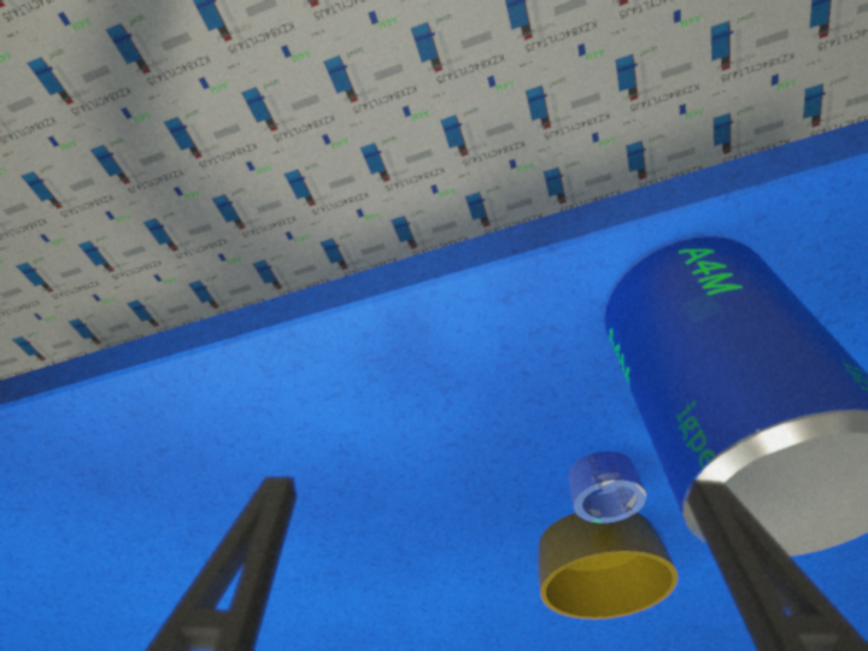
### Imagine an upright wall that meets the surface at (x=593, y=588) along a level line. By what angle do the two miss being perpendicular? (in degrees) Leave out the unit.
81

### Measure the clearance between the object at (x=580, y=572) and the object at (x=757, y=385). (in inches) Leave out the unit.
4.9

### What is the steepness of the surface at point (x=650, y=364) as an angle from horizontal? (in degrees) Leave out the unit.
90

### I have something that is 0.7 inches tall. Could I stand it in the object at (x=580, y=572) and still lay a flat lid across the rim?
yes

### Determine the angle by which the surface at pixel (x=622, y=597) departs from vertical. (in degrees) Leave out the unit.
5

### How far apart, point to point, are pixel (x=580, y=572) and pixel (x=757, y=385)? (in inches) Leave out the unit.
11.3

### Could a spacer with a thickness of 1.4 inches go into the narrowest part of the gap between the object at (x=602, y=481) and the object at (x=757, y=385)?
yes

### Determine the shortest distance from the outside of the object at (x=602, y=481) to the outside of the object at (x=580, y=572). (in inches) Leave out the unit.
0.5

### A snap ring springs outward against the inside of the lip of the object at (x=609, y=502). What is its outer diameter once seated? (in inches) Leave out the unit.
1.3

